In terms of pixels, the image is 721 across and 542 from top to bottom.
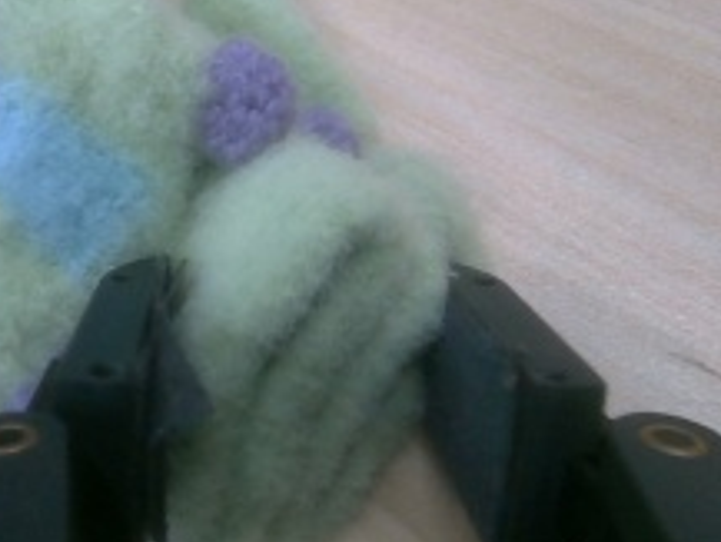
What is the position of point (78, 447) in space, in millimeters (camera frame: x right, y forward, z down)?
(-27, 66, 17)

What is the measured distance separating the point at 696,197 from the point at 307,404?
0.219ft

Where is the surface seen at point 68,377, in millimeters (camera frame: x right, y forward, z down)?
(-28, 66, 10)

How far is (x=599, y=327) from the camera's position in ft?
0.366

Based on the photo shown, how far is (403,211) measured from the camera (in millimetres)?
91

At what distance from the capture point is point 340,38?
138 mm

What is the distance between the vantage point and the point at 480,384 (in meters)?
0.081

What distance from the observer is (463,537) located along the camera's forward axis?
0.347 feet

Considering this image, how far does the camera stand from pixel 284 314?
0.275ft

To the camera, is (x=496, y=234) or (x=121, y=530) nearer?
(x=121, y=530)

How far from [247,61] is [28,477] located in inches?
2.57

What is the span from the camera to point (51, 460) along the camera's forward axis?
6.1 cm

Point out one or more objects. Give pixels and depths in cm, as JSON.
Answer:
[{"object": "toy", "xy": [307, 284], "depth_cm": 8.4}]

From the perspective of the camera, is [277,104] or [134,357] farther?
[277,104]

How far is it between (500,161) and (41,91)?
0.247 ft

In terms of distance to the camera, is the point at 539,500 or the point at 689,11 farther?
the point at 689,11

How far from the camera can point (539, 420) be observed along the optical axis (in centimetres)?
7.3

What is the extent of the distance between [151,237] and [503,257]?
0.181 feet
